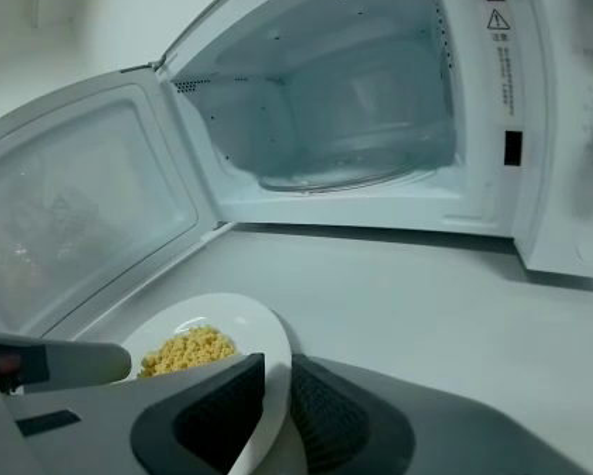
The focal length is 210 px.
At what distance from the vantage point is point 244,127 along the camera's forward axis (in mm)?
344

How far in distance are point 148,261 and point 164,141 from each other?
0.15 metres

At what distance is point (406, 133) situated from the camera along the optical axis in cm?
34.4

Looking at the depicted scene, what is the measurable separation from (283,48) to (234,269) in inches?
13.16

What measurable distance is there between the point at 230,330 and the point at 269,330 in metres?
0.03

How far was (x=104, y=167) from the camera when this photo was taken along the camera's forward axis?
0.18m

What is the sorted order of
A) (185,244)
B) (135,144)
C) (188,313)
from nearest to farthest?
(188,313)
(135,144)
(185,244)

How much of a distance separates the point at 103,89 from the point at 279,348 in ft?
1.00

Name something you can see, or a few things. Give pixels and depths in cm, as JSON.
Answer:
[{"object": "food", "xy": [185, 350], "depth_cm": 12.8}, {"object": "bowl", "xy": [251, 341], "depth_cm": 12.6}]

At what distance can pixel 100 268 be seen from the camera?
18.2 cm

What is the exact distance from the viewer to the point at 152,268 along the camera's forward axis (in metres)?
0.23

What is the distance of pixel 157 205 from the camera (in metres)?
0.23

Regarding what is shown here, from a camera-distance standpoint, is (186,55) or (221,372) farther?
(186,55)

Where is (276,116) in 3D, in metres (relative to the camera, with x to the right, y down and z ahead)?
(-0.037, -0.247, 0.401)

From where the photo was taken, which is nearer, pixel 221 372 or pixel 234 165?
pixel 221 372

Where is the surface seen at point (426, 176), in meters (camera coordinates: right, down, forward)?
(0.127, -0.059, 0.190)

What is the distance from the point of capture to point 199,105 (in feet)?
0.80

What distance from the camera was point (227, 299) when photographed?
0.494 ft
